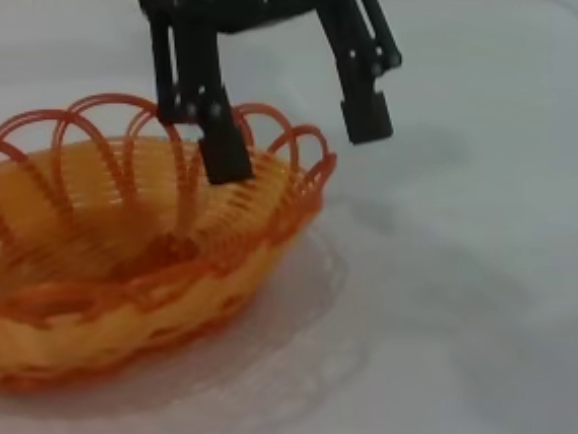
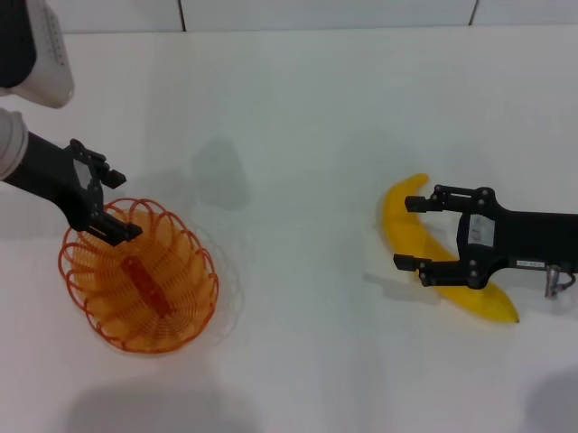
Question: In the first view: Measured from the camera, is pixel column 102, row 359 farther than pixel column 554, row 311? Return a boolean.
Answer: false

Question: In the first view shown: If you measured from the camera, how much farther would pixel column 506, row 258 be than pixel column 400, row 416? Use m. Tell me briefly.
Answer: 0.110 m, approximately.

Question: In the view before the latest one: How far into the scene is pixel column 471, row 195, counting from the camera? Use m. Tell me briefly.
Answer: Approximately 0.580 m.

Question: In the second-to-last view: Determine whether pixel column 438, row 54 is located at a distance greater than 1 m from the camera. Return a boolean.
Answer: false

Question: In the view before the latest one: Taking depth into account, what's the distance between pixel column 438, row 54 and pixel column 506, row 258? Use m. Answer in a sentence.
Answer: My estimate is 0.283 m.

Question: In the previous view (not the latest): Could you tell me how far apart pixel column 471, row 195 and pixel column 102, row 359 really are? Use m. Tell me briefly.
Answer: About 0.233 m.

